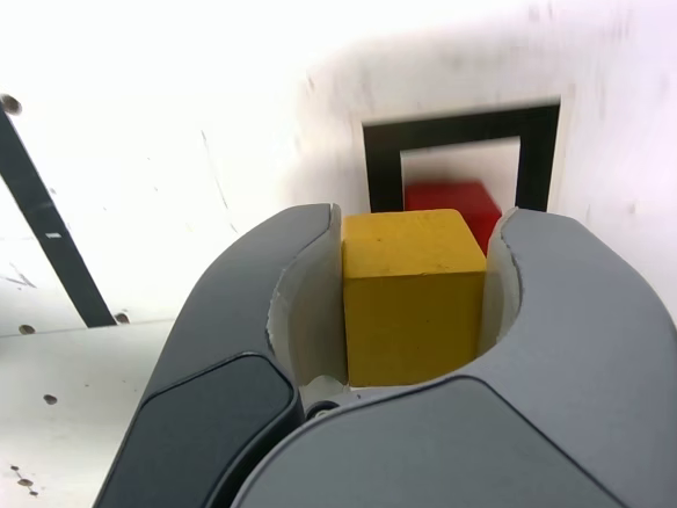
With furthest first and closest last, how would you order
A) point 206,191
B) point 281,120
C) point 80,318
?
point 80,318 > point 206,191 > point 281,120

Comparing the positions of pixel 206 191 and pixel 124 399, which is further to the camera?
pixel 124 399

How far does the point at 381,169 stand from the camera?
0.236 m

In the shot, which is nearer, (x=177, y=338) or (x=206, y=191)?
(x=177, y=338)

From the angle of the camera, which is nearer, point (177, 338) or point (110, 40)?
point (177, 338)

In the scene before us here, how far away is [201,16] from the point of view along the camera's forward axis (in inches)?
7.75

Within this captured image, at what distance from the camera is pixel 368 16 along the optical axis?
198 mm

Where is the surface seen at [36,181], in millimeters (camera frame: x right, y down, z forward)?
(-159, -38, 237)

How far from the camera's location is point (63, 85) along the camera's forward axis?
0.211 m

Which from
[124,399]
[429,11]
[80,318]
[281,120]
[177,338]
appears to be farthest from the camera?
[124,399]

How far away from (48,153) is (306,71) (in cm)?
13.9

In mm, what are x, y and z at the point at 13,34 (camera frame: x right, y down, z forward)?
(-145, -98, 199)

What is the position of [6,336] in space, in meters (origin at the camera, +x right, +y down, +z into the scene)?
(-0.218, 0.054, 0.294)

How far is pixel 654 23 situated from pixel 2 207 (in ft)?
1.106

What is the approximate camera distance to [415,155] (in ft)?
0.763

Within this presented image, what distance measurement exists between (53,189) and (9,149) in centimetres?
2.7

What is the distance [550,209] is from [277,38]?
169 mm

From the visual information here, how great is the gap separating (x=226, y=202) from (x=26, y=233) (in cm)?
11.7

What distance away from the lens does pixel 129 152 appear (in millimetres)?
229

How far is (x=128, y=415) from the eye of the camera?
1.108 ft

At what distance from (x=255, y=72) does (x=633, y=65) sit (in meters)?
0.178

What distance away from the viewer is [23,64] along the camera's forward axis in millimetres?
206

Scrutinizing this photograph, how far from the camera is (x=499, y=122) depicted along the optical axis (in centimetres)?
22.4
